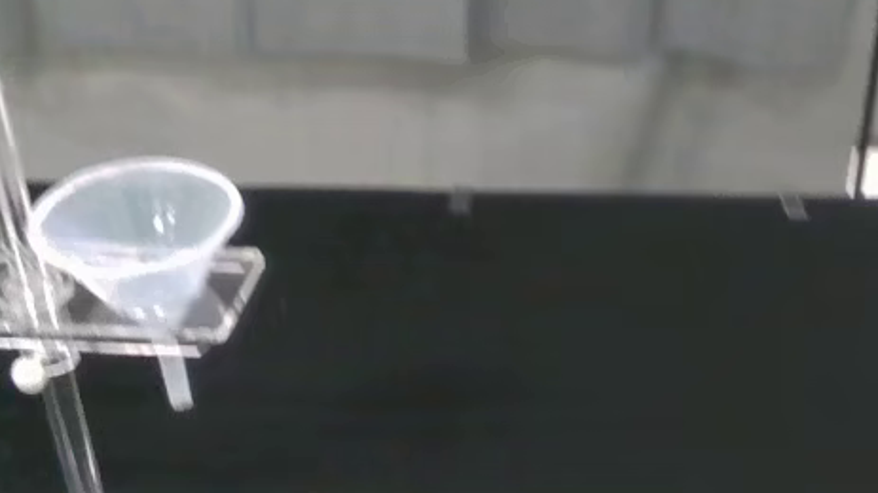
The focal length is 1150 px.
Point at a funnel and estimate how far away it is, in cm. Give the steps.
Pixel: (139, 234)
Endpoints: (109, 306), (237, 191)
Size in the image = √((237 - 109)² + (306 - 191)²) = 172 px
Physical size ≈ 7.5 cm
Depth = focal length × physical size / size in the image = 1150 × 7.5 / 172 = 50.1 cm
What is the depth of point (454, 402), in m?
0.778
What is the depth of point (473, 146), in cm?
141.1
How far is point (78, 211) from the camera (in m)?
0.523
